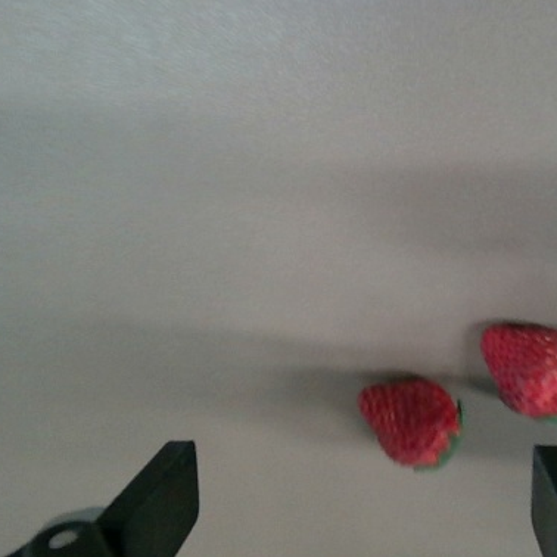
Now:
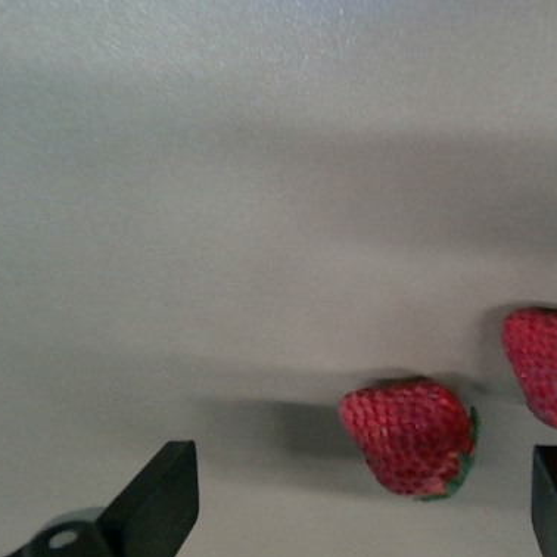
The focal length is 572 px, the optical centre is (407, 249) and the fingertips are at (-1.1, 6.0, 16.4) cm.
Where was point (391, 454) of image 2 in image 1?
[397, 434]
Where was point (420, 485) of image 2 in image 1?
[419, 457]
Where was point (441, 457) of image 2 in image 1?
[435, 436]
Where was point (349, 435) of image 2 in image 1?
[365, 418]
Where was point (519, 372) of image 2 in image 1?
[492, 371]
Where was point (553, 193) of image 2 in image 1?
[531, 220]
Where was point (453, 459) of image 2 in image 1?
[444, 438]
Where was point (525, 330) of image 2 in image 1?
[497, 340]
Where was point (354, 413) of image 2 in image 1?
[369, 403]
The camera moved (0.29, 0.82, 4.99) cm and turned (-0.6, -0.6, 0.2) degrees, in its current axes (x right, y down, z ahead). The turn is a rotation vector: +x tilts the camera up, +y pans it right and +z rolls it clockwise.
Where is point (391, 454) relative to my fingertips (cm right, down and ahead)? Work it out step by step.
Match in image 1: (397, 434)
Lens distortion: small
With the camera's turn undone = (397, 434) rotated by (0.6, 0.6, -0.2) degrees = (404, 427)
Disparity in y = 427 - 454 = -27 px
Pixels from centre = 427 - 249 = 178 px
Depth = (focal length · move down - pixels from centre · move ahead) / disparity = (572 · 0.82 - 178 · 4.99) / (-27) = (469.04 - 888.22) / (-27) = -419.18 / (-27) = 15.5 cm
Right of the camera = (x - centre x) · depth / focal length = (391 - 407) · 15.5 / 572 = -0.4 cm
Down from the camera = (y - centre y) · depth / focal length = (454 - 249) · 15.5 / 572 = 5.6 cm
Offset = (right, down, depth) - fingertips = (-0.4, 5.6, 15.5) - (-1.1, 6.0, 16.4) = (0.7, -0.4, -0.9) cm
Would closing now pinch that exact spot? yes
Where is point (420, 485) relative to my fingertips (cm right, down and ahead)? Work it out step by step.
Match in image 1: (419, 457)
Lens distortion: small
With the camera's turn undone = (419, 457) rotated by (0.6, 0.6, -0.2) degrees = (426, 450)
Disparity in y = 450 - 485 = -35 px
Pixels from centre = 450 - 249 = 201 px
Depth = (focal length · move down - pixels from centre · move ahead) / disparity = (572 · 0.82 - 201 · 4.99) / (-35) = (469.04 - 1002.99) / (-35) = -533.95 / (-35) = 15.3 cm
Right of the camera = (x - centre x) · depth / focal length = (420 - 407) · 15.3 / 572 = 0.3 cm
Down from the camera = (y - centre y) · depth / focal length = (485 - 249) · 15.3 / 572 = 6.3 cm
Offset = (right, down, depth) - fingertips = (0.3, 6.3, 15.3) - (-1.1, 6.0, 16.4) = (1.4, 0.3, -1.1) cm
Would closing now pinch that exact spot? yes
